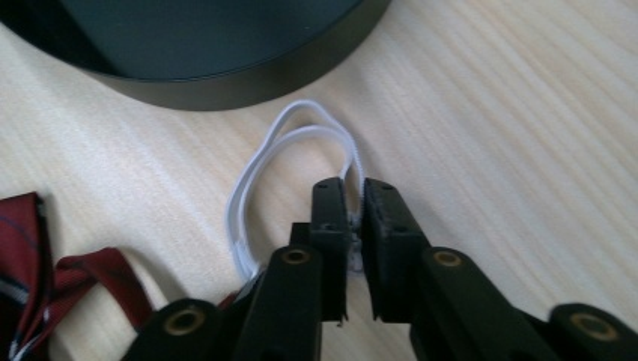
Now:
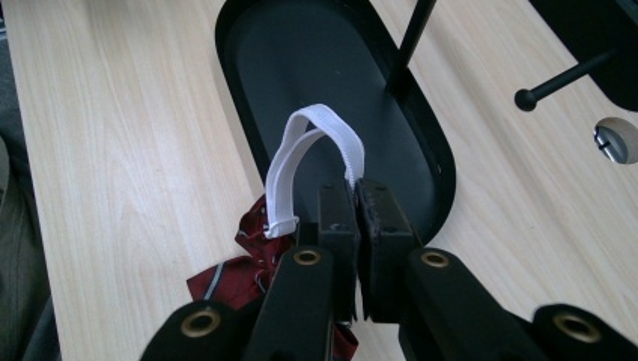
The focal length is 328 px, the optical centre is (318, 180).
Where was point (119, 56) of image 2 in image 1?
out of view
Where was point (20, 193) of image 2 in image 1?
out of view
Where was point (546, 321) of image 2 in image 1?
on the gripper
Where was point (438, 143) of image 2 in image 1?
out of view
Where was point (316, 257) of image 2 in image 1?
on the gripper
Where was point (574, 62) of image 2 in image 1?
out of view
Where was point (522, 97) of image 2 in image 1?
moved
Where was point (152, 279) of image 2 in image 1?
out of view
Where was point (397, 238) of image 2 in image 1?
on the gripper
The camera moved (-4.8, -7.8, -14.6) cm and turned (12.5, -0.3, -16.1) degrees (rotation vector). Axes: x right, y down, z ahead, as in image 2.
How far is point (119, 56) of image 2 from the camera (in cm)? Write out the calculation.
Same point in image 1: out of view, so can't triangulate
Estimated depth ≈ 31.9 cm
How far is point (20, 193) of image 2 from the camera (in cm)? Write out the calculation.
Same point in image 1: out of view, so can't triangulate
Estimated depth ≈ 33.9 cm
